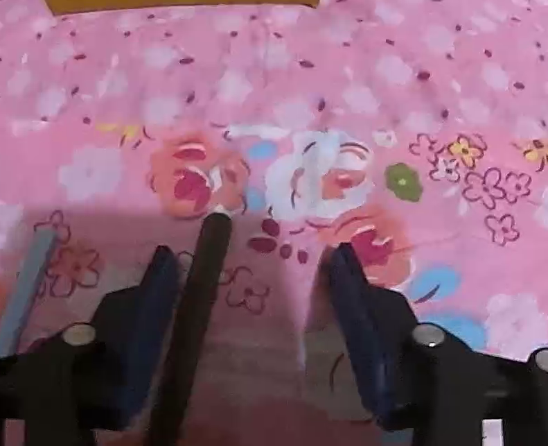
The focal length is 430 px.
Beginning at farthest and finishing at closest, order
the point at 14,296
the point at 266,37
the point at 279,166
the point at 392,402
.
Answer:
the point at 266,37
the point at 279,166
the point at 14,296
the point at 392,402

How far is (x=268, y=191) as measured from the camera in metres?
0.143

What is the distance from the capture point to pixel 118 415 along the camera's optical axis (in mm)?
68

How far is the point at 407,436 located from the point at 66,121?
16.6cm

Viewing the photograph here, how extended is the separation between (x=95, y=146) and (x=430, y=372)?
13.6 cm

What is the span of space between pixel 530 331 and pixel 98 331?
126mm

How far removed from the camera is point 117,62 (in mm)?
172

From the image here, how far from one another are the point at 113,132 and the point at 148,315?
89 millimetres

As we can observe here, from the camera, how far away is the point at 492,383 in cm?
7.1

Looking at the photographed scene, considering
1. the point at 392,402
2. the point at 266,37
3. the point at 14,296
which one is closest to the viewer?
the point at 392,402

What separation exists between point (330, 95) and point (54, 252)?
0.393 ft

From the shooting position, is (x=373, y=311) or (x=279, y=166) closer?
(x=373, y=311)

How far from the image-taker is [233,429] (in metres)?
0.108

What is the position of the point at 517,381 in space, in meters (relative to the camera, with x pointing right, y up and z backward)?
(0.048, -0.034, -0.072)

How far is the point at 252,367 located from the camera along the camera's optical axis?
4.59 inches

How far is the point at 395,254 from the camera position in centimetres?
13.4

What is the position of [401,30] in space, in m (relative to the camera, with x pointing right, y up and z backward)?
(0.064, 0.091, -0.186)

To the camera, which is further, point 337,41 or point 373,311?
point 337,41

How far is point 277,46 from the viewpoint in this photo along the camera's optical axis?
6.99 inches

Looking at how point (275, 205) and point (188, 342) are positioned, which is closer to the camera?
point (188, 342)

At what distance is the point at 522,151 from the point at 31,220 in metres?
0.191

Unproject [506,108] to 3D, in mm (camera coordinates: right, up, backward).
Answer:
(104, 46, -164)

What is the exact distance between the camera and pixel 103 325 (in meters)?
0.084
